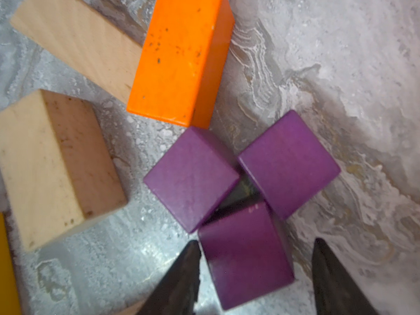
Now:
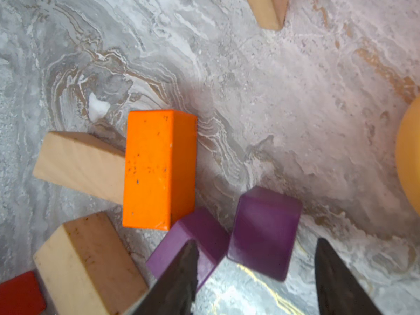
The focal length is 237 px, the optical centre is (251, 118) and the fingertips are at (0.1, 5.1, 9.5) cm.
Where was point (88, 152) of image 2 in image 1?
[91, 19]
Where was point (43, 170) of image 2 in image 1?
[27, 21]
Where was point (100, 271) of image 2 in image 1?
[76, 160]
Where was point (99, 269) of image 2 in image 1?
[76, 157]
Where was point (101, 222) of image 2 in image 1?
[85, 111]
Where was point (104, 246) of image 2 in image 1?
[85, 136]
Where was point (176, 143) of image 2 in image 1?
[217, 29]
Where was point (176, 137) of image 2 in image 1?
[219, 23]
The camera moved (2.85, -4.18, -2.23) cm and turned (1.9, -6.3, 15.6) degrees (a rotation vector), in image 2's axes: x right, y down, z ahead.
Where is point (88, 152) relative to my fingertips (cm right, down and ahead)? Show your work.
Same point in image 1: (91, 19)
Lens distortion: small, but non-square pixels can throw off triangulation
Depth by eye ≈ 15.3 cm
Right of the camera ≈ -10.6 cm
Down from the camera ≈ 2.0 cm
Offset = (right, down, depth) - fingertips = (-10.6, 2.0, 15.3) - (0.1, 5.1, 9.5) = (-10.7, -3.1, 5.8) cm
Between the fingers? no
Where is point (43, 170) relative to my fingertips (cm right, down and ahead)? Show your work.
Same point in image 1: (27, 21)
Lens distortion: small, but non-square pixels can throw off triangulation
Depth by eye ≈ 15.1 cm
Right of the camera ≈ -13.3 cm
Down from the camera ≈ 3.1 cm
Offset = (right, down, depth) - fingertips = (-13.3, 3.1, 15.1) - (0.1, 5.1, 9.5) = (-13.4, -2.0, 5.6) cm
Between the fingers? no
